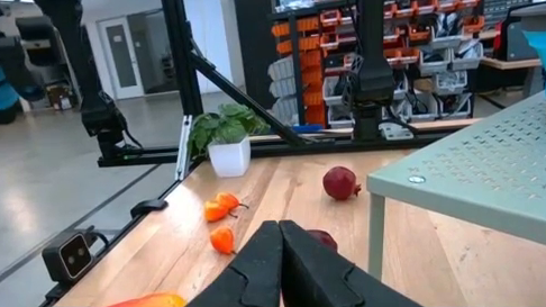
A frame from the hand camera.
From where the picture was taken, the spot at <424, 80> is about 2.31 m away.
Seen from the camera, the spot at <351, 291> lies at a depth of 0.06 m.
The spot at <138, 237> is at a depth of 0.51 m.
